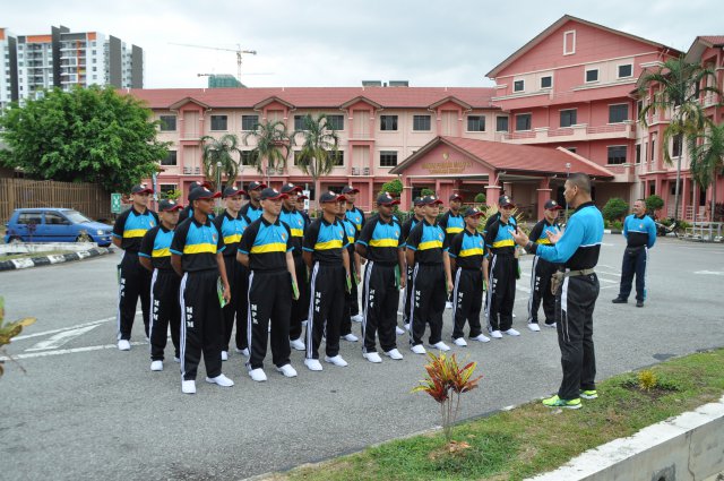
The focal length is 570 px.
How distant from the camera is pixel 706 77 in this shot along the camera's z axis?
3253 cm

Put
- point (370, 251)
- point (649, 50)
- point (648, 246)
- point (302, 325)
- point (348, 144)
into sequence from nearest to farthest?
1. point (370, 251)
2. point (302, 325)
3. point (648, 246)
4. point (649, 50)
5. point (348, 144)

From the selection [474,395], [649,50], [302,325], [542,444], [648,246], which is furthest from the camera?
[649,50]

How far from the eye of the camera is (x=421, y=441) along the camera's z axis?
4109mm

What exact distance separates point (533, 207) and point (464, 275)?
37.6m

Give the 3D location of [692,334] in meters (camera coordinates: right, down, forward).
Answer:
(4.76, 1.35, 8.16)

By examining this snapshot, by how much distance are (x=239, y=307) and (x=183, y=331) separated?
56.1 inches

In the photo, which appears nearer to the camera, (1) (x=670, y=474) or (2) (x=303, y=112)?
(1) (x=670, y=474)

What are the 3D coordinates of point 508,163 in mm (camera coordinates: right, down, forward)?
(8018, -4210, 31047)

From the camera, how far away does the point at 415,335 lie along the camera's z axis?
7.21 metres

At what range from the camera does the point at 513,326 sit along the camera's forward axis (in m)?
8.86

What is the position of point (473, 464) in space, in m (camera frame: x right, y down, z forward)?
(0.73, 1.47, 3.72)

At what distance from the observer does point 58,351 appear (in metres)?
6.83

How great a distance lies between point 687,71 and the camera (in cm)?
3023

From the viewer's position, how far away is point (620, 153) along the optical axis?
139 feet

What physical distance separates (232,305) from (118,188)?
24183mm

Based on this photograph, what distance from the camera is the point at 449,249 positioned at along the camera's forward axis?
790 cm

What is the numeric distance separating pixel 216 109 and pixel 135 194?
44.6m

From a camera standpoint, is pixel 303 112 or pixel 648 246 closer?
pixel 648 246

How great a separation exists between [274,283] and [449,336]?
323 cm

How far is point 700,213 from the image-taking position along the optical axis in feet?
110

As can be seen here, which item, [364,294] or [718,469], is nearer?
[718,469]

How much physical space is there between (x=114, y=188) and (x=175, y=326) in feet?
80.0
